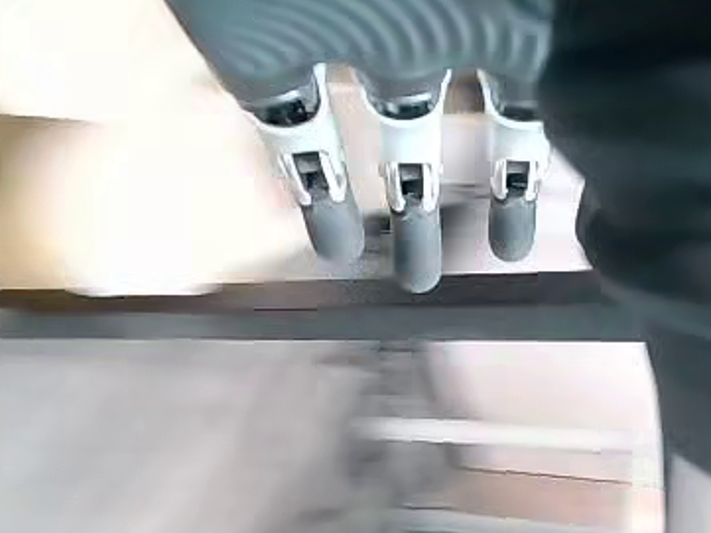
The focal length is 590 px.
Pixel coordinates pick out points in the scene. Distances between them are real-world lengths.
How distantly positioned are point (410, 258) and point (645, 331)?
102mm

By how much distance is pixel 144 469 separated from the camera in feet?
2.798

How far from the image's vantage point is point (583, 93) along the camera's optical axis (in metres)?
0.064

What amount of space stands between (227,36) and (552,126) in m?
0.043

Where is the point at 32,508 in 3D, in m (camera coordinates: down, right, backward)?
(0.280, -0.365, -0.721)

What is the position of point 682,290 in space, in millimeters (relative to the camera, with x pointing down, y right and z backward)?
(3, 44, -75)

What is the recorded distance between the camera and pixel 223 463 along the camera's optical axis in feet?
3.207

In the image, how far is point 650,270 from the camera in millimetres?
76

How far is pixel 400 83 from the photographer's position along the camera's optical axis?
0.085 meters

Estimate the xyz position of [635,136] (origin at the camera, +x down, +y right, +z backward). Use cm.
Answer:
(-1.5, 3.2, -6.6)

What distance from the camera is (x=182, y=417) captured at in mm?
910

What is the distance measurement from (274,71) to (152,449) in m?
0.863

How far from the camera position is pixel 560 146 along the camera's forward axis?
2.94 inches

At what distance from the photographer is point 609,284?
83 mm

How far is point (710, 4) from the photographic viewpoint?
0.177 feet

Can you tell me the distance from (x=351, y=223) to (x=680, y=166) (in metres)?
0.137

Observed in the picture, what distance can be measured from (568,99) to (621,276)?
0.028 meters

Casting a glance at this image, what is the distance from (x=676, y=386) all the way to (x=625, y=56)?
72mm
